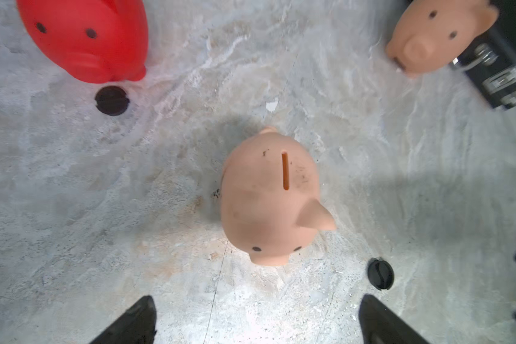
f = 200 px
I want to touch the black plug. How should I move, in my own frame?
0.176 m to the left; 0.063 m up; 0.205 m forward
